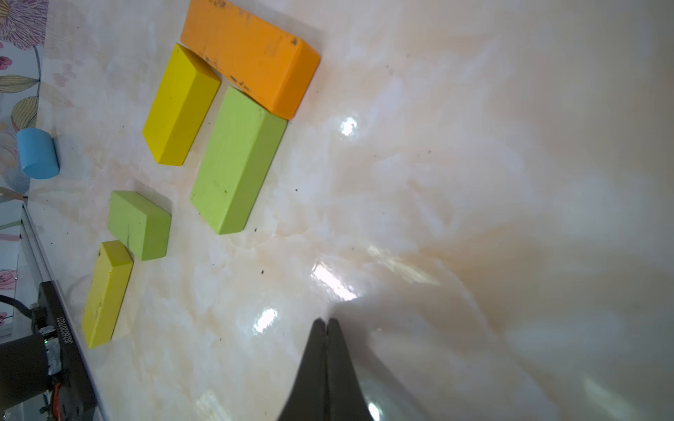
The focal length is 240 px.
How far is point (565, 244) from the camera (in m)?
0.06
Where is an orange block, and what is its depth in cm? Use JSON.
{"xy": [260, 56], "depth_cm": 9.9}
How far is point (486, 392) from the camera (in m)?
0.07
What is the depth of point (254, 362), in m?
0.12
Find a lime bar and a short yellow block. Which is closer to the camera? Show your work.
Lime bar: pixel (249, 130), depth ~ 10.2 cm
Short yellow block: pixel (190, 82), depth ~ 12.5 cm
Depths: 10.2 < 12.5
Closer: lime bar
